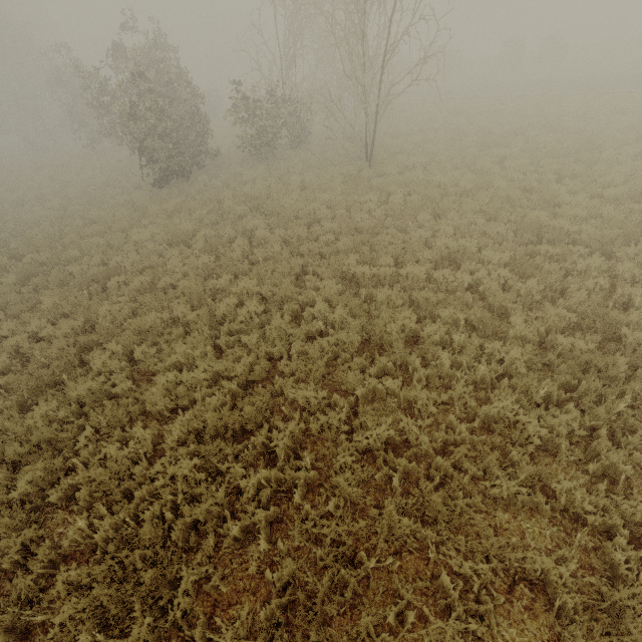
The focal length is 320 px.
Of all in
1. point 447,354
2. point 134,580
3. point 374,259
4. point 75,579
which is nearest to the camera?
point 134,580

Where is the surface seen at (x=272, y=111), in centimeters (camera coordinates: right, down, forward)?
(-258, -1109, 1702)

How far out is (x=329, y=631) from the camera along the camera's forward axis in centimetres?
350

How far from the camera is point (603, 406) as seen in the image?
4.46 meters

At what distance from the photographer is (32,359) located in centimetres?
716

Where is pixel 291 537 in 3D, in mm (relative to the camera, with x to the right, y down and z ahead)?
(-390, 2852, 4234)

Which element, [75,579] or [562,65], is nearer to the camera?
[75,579]

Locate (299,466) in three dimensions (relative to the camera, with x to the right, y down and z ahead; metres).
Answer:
(-0.32, 2.14, 4.71)

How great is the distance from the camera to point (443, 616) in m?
3.47

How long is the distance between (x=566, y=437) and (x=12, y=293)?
541 inches

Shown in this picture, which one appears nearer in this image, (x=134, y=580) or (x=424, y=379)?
(x=134, y=580)

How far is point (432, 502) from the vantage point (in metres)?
3.82

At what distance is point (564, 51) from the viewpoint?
108ft

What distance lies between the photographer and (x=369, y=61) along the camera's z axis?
1273 cm

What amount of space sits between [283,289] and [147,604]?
6091mm

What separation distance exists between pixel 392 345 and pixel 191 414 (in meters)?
3.68

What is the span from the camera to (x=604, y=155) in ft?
38.5

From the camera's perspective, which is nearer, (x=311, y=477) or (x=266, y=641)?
(x=266, y=641)

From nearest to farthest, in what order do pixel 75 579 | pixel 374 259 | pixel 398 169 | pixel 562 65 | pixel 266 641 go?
pixel 266 641 < pixel 75 579 < pixel 374 259 < pixel 398 169 < pixel 562 65

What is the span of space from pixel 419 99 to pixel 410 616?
34560mm

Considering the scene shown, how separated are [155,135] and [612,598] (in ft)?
66.6

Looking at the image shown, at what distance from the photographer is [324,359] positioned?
580 cm

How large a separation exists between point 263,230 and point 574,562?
10504 mm
